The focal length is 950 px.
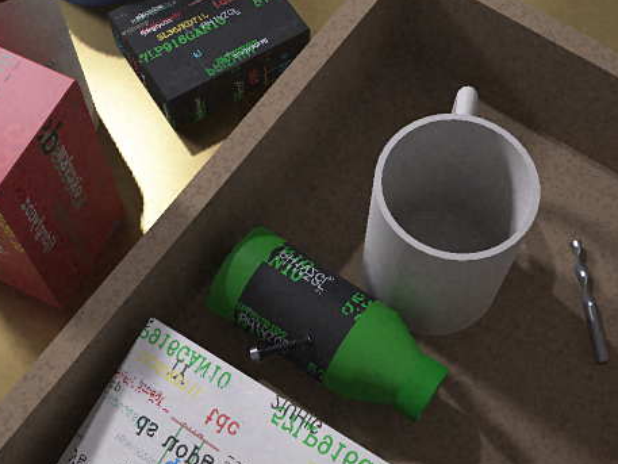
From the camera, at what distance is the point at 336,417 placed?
1.512ft

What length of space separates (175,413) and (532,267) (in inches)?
8.22

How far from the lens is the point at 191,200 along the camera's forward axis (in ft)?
1.410

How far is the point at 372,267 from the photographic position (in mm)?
456

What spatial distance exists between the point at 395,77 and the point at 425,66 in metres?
0.019

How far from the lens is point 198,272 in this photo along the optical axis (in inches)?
18.54

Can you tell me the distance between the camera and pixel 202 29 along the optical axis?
52.5 cm

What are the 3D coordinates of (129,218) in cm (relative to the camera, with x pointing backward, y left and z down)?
(-50.9, 9.6, -0.7)

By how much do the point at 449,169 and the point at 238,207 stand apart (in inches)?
4.13

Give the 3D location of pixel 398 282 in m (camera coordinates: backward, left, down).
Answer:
(-0.436, -0.041, 0.023)

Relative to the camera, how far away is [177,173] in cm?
52.1

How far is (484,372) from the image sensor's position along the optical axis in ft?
1.545

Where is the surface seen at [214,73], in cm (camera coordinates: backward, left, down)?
(-51.2, 5.1, -8.5)

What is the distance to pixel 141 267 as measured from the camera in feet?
1.364

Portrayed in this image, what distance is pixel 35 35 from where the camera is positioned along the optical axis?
0.439 m
